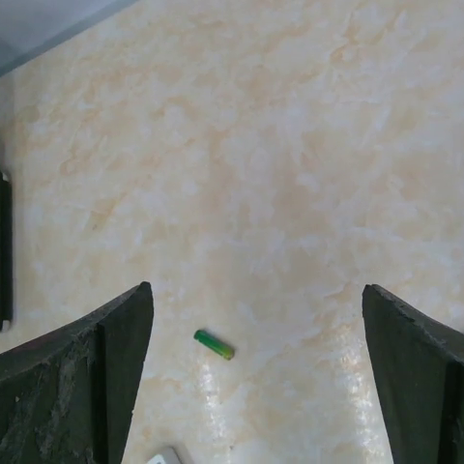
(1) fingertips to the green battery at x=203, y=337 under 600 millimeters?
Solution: yes
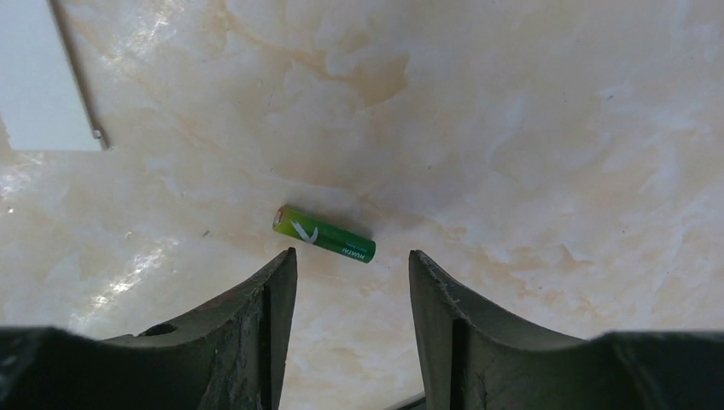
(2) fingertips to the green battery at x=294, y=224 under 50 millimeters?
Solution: yes
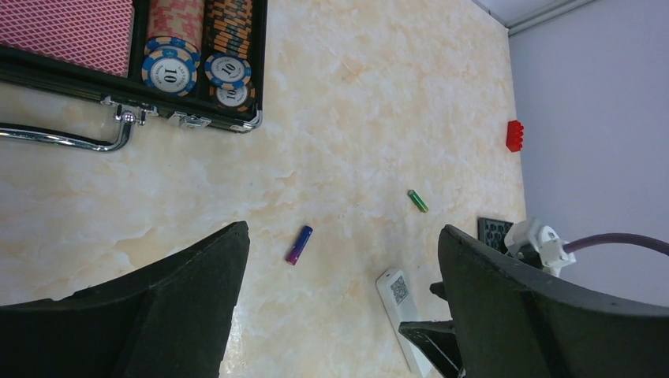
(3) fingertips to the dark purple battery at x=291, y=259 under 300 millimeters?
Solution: yes
